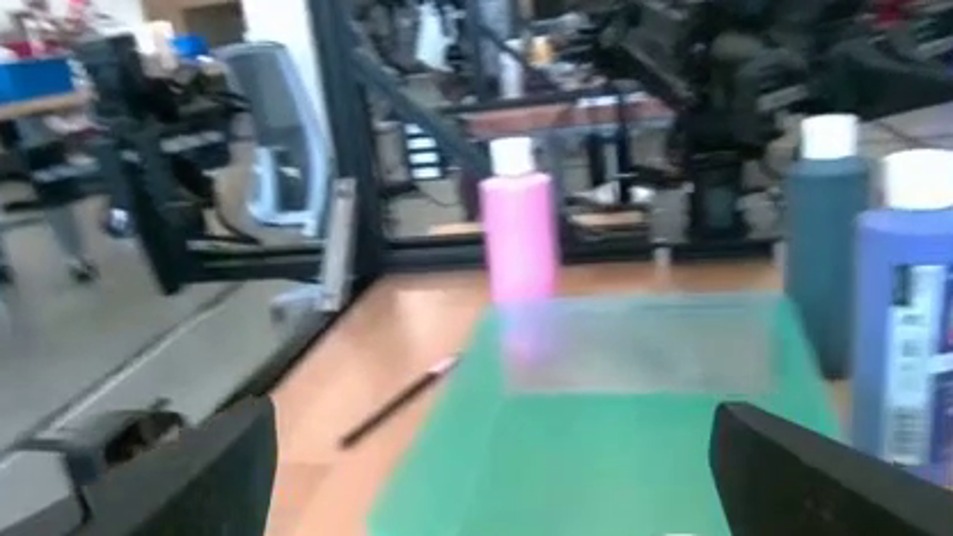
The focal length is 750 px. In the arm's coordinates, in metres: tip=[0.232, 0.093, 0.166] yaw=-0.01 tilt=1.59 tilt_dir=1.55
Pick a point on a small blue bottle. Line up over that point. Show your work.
Small blue bottle: pixel (922, 234)
Where the gripper would land: below the picture
Error right in the picture ≈ 0.197 m
Error up in the picture ≈ 0.215 m
Picture right, in the arm's axes = (cos(yaw), sin(yaw)) = (cos(-0.01), sin(-0.01)) = (1.000, -0.010)
Picture up, in the arm's axes = (-sin(yaw), cos(yaw)) = (0.010, 1.000)
Move = error right × picture right + error up × picture up = 0.197 × (1.000, -0.010) + 0.215 × (0.010, 1.000) = (0.199, 0.213) m
New position = tip + move = (0.232, 0.093) + (0.199, 0.213) = (0.431, 0.306) m
Distance to move = √(0.199² + 0.213²) = 0.291 m
Lined up already (within 0.02 m)? 0.291 ≥ 0.02, so no
